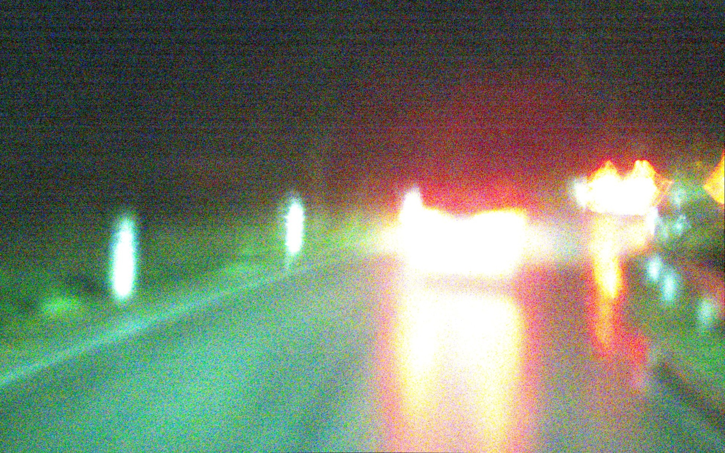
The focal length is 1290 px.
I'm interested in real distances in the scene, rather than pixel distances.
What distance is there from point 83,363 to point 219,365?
4.08 ft

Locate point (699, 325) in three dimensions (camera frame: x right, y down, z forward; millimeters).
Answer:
(3913, 1182, 14893)

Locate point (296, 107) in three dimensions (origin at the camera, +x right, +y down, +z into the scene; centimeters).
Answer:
(-196, -347, 3956)

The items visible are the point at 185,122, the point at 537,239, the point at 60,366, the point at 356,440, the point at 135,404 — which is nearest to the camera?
the point at 356,440

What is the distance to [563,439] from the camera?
334 inches

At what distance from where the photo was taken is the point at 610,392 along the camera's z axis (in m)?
10.4

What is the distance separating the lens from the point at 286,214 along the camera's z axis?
36138 millimetres

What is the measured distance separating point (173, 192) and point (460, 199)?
13684 mm

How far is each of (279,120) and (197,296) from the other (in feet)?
58.3

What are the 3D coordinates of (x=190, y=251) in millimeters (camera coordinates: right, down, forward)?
(-4137, 729, 31540)

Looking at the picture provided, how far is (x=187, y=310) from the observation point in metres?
16.4

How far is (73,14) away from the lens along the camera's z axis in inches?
1637

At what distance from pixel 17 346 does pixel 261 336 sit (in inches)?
98.4

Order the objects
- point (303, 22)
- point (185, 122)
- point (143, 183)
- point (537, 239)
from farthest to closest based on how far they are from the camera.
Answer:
point (303, 22) > point (185, 122) > point (143, 183) > point (537, 239)

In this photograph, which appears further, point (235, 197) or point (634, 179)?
point (634, 179)

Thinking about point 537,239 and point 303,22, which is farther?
point 303,22

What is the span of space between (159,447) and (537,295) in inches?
484

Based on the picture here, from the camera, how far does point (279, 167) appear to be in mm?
36342

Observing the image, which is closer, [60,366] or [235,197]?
[60,366]

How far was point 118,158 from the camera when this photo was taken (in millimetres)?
34623

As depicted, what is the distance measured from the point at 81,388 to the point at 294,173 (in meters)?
26.5

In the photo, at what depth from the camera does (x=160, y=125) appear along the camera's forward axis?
37283 millimetres

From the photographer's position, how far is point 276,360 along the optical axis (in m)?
12.1
